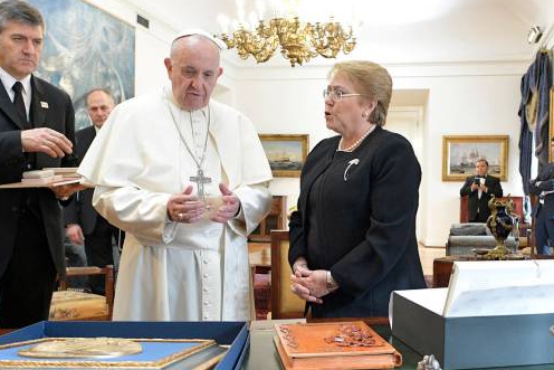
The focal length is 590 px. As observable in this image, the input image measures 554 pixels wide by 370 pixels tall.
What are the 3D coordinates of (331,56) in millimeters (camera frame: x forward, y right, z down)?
(8678, 800, -1854)

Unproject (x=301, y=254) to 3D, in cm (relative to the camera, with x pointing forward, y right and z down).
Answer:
(242, 10, 28)

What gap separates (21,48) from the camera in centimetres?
283

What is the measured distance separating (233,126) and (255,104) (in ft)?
39.9

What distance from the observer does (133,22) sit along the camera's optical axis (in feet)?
32.5

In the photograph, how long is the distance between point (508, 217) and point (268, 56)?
564cm

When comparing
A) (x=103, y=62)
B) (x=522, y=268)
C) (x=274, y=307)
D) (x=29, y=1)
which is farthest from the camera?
(x=103, y=62)

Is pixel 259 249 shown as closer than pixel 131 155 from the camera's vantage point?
No

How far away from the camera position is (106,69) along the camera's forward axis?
9131mm

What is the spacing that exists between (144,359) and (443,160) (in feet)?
44.1

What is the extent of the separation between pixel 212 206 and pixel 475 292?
4.50ft

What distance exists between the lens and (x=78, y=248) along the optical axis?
16.3 ft

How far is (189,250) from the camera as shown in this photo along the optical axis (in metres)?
2.53

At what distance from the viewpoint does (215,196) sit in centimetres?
257

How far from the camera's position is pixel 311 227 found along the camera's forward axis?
2.41m

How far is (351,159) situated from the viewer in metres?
2.32

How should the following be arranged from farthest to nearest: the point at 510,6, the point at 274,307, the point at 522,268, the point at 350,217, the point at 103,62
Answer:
the point at 510,6
the point at 103,62
the point at 274,307
the point at 350,217
the point at 522,268

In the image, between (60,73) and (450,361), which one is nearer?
(450,361)

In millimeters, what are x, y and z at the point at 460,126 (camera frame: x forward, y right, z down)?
(13786, 4347, -1368)

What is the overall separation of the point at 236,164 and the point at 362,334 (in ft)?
4.69

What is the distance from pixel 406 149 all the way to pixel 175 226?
38.9 inches

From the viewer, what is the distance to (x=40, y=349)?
3.43 feet

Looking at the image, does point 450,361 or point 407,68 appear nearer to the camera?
point 450,361
